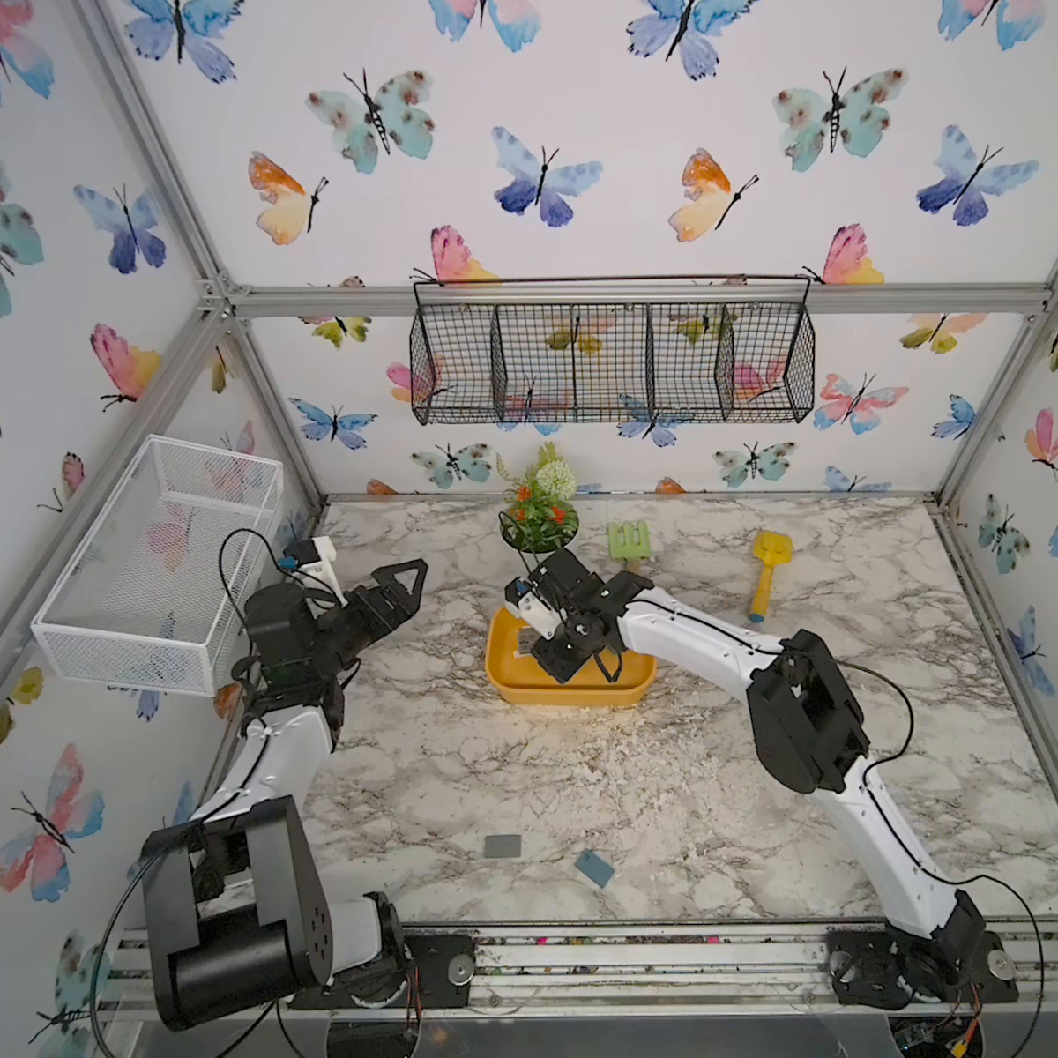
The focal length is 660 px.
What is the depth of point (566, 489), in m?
1.04
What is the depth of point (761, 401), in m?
1.12
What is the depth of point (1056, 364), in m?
0.98
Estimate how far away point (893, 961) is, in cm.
75.1
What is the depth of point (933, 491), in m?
1.27
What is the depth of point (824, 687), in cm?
60.7
